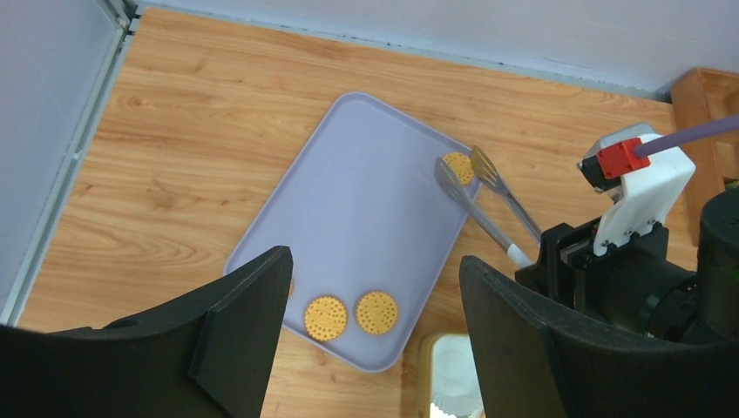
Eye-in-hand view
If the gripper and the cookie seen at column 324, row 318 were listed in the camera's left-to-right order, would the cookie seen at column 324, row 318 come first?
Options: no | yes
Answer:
yes
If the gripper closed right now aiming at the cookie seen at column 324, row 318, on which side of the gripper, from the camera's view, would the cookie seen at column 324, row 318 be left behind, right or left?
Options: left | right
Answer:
left
